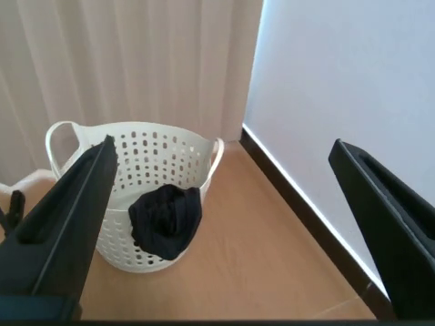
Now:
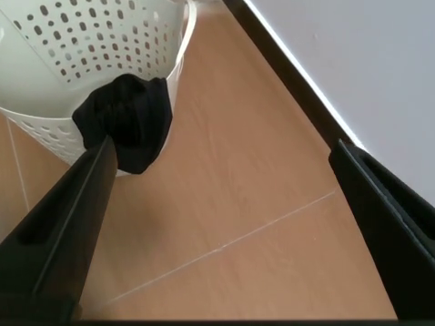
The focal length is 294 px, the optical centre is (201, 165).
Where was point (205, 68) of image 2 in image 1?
[224, 190]
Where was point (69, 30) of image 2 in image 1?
[125, 153]
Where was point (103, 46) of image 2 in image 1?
[146, 167]
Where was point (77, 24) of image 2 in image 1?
[132, 149]
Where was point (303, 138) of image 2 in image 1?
[308, 253]
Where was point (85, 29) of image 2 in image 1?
[137, 154]
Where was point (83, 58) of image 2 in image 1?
[129, 174]
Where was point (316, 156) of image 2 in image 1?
[322, 271]
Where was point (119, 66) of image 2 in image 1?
[156, 182]
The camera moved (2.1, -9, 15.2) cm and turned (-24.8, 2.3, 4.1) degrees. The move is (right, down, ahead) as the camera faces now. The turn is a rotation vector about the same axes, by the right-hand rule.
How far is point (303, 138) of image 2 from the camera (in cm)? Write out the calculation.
In image 1: (308, 253)
Lens distortion: small
Corrected for the turn = (308, 253) rotated by (24.8, -2.3, -4.1) degrees = (293, 116)
Parallax in y = 116 - 138 = -22 px
Pixels from centre = 116 - 165 = -49 px
Depth = (focal length · move down - pixels from centre · move ahead) / parallax = (294 · (-9) - (-49) · 15.2) / (-22) = (-2646 - (-744.8)) / (-22) = -1901.2 / (-22) = 86.4 cm
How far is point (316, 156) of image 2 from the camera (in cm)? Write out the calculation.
In image 1: (322, 271)
Lens distortion: small
Corrected for the turn = (322, 271) rotated by (24.8, -2.3, -4.1) degrees = (305, 131)
Parallax in y = 131 - 156 = -25 px
Pixels from centre = 131 - 165 = -34 px
Depth = (focal length · move down - pixels from centre · move ahead) / parallax = (294 · (-9) - (-34) · 15.2) / (-25) = (-2646 - (-516.8)) / (-25) = -2129.2 / (-25) = 85.2 cm
